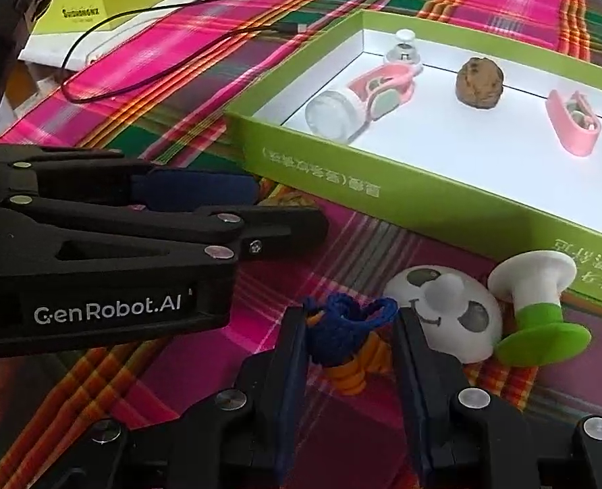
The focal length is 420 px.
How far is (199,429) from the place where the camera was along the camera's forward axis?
73 millimetres

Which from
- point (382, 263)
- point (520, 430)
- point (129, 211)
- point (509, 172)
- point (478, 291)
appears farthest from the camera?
point (509, 172)

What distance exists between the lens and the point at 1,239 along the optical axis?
0.07m

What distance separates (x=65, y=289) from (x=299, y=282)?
10.5cm

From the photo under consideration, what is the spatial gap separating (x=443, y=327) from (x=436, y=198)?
5.1 cm

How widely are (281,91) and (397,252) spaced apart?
0.359ft

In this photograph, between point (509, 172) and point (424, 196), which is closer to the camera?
point (424, 196)

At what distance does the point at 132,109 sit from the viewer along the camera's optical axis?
274mm

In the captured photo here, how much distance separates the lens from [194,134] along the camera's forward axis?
9.46 inches

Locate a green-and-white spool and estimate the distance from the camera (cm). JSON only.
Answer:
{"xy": [538, 310], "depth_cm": 11.7}

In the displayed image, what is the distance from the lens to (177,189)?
16.6cm

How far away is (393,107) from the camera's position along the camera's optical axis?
0.737 feet

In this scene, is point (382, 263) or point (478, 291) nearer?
point (478, 291)

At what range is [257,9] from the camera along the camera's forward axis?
36.3cm

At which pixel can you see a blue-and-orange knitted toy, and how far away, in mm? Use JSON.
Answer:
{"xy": [346, 313], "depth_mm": 113}

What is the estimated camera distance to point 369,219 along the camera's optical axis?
0.591ft

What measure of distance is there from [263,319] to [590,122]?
0.20 metres

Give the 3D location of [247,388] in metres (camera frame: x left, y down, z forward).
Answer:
(0.012, 0.031, 0.087)

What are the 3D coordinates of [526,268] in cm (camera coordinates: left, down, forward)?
(-7.4, 0.9, 12.3)
